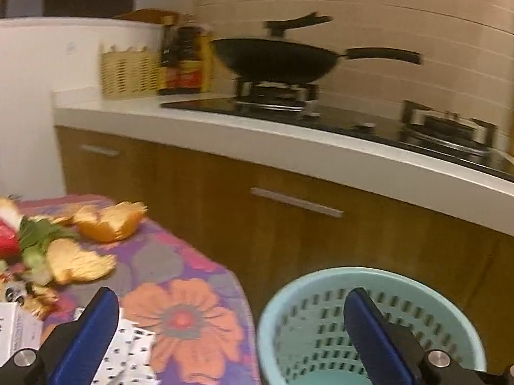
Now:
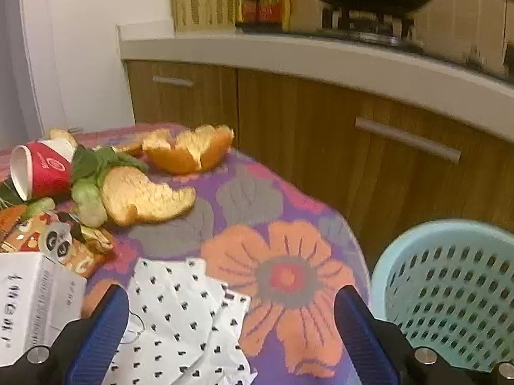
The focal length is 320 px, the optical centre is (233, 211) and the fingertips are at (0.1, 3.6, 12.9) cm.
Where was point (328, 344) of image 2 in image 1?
[211, 364]
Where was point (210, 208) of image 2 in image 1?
[128, 269]
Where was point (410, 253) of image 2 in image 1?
[300, 297]
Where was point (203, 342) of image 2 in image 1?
[123, 361]
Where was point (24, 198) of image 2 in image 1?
out of view
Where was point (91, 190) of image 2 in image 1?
[38, 256]
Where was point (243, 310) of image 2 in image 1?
[150, 341]
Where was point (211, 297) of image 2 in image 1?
[127, 332]
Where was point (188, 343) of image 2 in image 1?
[113, 362]
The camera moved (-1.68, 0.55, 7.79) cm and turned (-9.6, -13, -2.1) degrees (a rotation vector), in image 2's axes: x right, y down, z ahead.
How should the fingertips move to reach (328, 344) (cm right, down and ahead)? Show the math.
Match in image 1: (211, 364)
Lens distortion: too large to triangulate
Estimated depth ≈ 14.7 cm
Right of the camera ≈ 4.8 cm
Down from the camera ≈ 6.8 cm
Offset = (right, down, depth) - fingertips = (4.8, 6.8, 14.7) - (0.1, 3.6, 12.9) = (4.7, 3.2, 1.8) cm
Would the fingertips close on that exact spot? no
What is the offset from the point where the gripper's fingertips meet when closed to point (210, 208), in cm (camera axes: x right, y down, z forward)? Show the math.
Match in image 1: (128, 269)
Lens distortion: small
With the camera's turn undone = (128, 269) rotated by (9.6, 13, 2.1) degrees = (204, 211)
Shift in x = 204 - 210 = -6 px, too small to triangulate
Estimated depth ≈ 24.5 cm
Right of the camera = (x - centre x) · depth / focal length = (210 - 233) · 24.5 / 320 = -1.8 cm
Down from the camera = (y - centre y) · depth / focal length = (208 - 211) · 24.5 / 320 = -0.2 cm
Offset = (right, down, depth) - fingertips = (-1.8, -0.2, 24.5) - (0.1, 3.6, 12.9) = (-1.9, -3.8, 11.6) cm
Would the fingertips close on that exact spot? no
